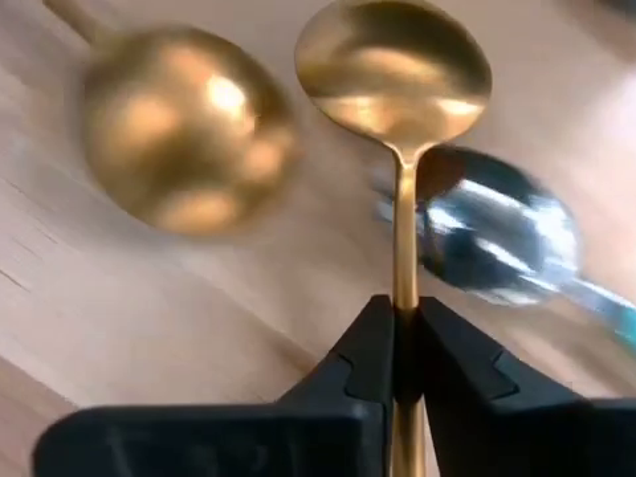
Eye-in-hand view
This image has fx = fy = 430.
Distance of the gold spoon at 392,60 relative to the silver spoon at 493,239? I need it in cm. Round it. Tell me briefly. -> Roughly 6 cm in a straight line.
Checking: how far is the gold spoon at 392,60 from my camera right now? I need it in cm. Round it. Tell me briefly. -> Approximately 11 cm.
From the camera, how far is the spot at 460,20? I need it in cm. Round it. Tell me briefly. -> I'd estimate 13 cm.
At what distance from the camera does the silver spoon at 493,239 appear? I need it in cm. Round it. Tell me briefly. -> Around 12 cm.
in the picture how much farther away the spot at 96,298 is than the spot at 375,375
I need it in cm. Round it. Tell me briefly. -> The gap is 5 cm.
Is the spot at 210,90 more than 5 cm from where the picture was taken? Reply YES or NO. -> YES
